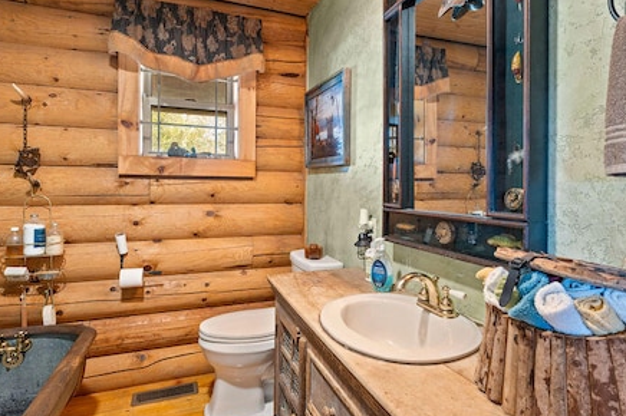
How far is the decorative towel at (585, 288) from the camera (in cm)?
66.4
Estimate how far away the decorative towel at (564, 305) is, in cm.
62.5
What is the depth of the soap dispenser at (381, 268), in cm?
153.3
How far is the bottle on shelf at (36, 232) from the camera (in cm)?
213.7
